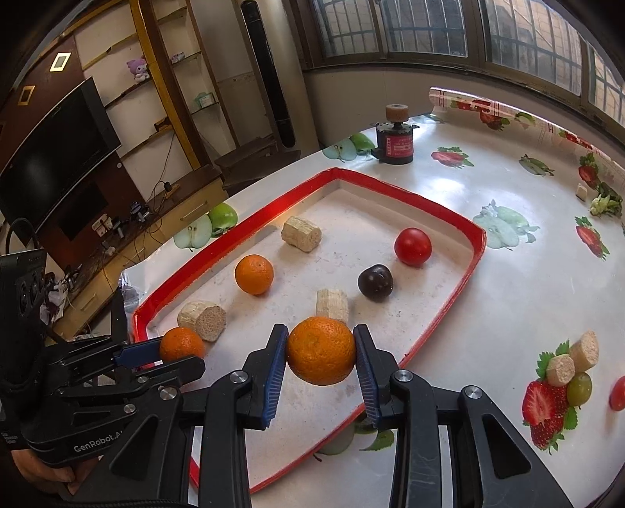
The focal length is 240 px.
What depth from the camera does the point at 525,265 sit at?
0.571 feet

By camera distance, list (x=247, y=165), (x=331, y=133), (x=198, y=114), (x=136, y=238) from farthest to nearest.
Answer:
1. (x=331, y=133)
2. (x=198, y=114)
3. (x=136, y=238)
4. (x=247, y=165)

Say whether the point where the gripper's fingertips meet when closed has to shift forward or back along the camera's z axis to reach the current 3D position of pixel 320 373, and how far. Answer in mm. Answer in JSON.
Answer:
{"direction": "back", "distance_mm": 30}

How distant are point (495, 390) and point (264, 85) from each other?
1.992 meters

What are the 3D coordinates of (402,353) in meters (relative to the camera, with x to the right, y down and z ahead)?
(0.060, 0.060, 0.157)

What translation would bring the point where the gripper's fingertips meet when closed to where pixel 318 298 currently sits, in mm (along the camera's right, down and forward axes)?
(-2, -15, 47)

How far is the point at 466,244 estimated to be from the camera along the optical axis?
19.9 cm

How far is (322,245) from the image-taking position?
240 mm

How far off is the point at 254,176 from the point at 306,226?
946 mm

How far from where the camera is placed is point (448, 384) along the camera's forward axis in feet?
0.441

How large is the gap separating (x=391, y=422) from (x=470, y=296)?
0.505 ft

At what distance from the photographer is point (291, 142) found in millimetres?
1745

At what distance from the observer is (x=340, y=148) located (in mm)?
353

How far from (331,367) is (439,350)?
0.099 meters

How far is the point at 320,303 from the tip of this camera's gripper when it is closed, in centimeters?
4.4

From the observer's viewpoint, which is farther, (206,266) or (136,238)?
(136,238)

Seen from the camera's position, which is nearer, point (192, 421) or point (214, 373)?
point (192, 421)

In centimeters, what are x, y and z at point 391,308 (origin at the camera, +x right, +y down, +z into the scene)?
(5.7, 3.1, 18.1)

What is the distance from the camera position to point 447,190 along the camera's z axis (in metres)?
0.267

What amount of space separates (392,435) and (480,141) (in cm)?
51.6

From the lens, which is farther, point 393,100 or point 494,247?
point 393,100

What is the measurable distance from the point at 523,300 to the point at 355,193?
223 mm

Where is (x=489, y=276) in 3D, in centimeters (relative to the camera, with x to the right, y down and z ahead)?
(15.5, 0.7, 17.9)

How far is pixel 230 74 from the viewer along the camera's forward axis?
1.400m

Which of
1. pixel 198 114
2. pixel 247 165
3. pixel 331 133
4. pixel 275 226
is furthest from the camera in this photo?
pixel 331 133

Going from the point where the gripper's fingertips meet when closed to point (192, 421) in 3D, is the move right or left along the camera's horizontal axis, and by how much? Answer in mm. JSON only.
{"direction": "left", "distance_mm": 43}

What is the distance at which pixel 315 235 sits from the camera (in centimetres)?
22.9
